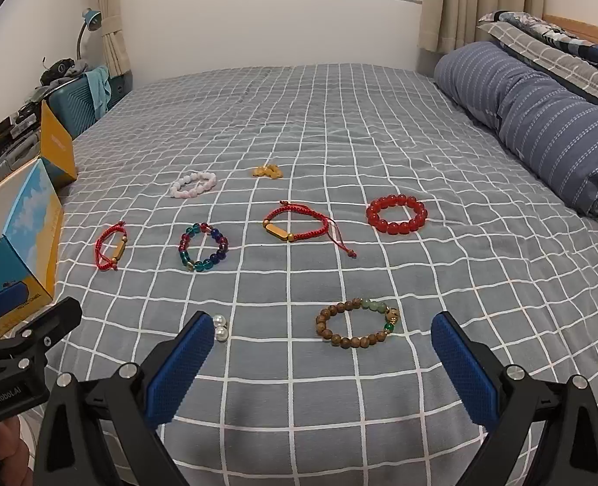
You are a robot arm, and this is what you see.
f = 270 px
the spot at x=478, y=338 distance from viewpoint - 19.3 cm
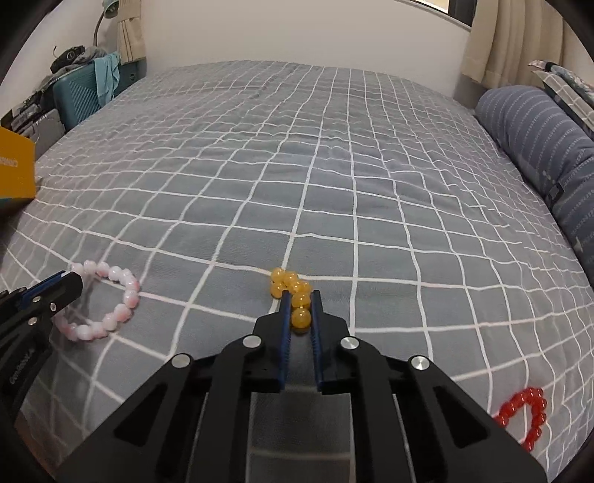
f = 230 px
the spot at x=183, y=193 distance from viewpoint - 20.3 cm
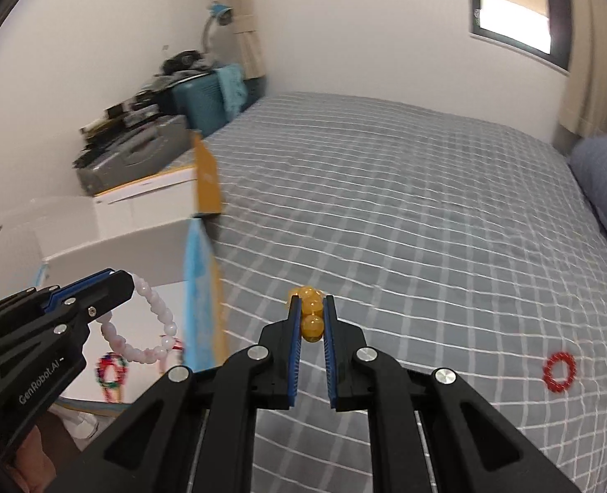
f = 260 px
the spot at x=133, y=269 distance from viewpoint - 34.6 cm
